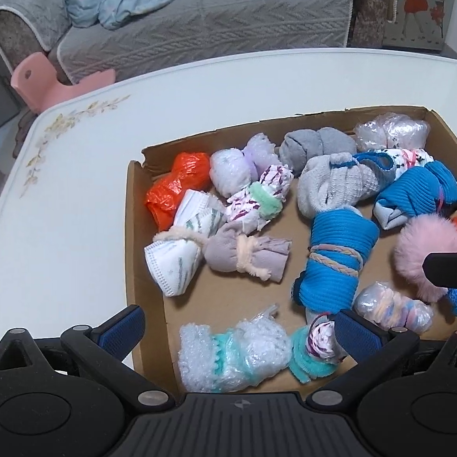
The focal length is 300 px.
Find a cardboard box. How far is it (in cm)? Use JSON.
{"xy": [217, 300], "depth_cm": 23.7}
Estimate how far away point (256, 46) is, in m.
0.89
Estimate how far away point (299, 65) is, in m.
0.37
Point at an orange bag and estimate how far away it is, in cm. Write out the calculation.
Location: (191, 167)
Endpoints: (151, 214), (208, 155)
Size in pixels = √((208 - 151)² + (214 - 155)²) = 82 px
True size ≈ 7.5 cm
Distance = focal length × true size / size in pixels = 300 × 7.5 / 82 = 27.4 cm
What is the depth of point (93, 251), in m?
0.28
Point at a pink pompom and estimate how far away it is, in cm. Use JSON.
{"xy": [447, 240], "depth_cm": 19.6}
